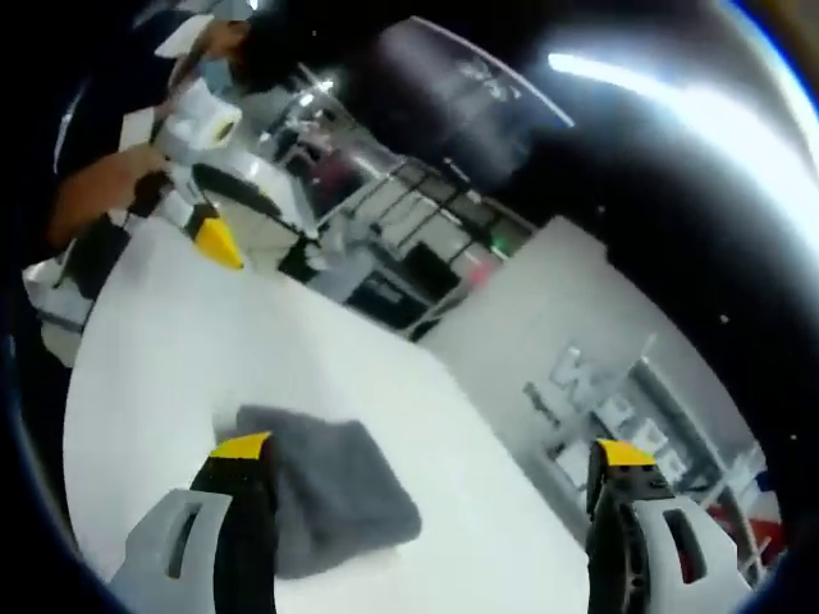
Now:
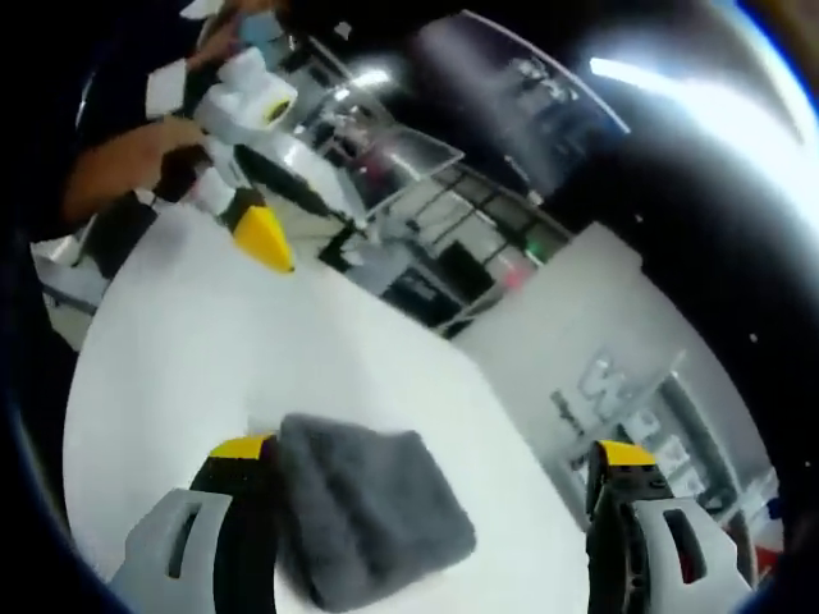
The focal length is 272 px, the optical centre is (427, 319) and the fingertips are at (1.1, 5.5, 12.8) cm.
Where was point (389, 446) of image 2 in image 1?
[334, 433]
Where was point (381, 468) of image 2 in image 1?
[325, 451]
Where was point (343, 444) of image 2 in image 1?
[287, 429]
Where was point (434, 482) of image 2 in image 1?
[376, 465]
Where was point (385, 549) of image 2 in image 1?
[327, 521]
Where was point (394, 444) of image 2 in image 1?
[339, 431]
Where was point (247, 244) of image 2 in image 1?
[206, 250]
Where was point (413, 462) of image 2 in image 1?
[357, 447]
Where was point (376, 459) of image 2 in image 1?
[320, 444]
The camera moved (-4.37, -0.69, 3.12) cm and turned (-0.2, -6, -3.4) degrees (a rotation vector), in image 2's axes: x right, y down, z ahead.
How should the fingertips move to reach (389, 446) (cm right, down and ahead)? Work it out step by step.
Same point in image 1: (334, 433)
Lens distortion: too large to triangulate
Depth by eye ≈ 24.9 cm
Right of the camera ≈ -3.8 cm
Down from the camera ≈ 12.7 cm
From the fingertips = (right, down, depth) - fingertips = (-3.8, 12.7, 24.9) - (1.1, 5.5, 12.8) = (-4.9, 7.2, 12.1) cm
Between the fingers? no
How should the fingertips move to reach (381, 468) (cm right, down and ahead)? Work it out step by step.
Same point in image 1: (325, 451)
Lens distortion: too large to triangulate
Depth by eye ≈ 21.5 cm
Right of the camera ≈ -4.0 cm
Down from the camera ≈ 13.4 cm
From the fingertips = (right, down, depth) - fingertips = (-4.0, 13.4, 21.5) - (1.1, 5.5, 12.8) = (-5.1, 7.9, 8.7) cm
Between the fingers? no
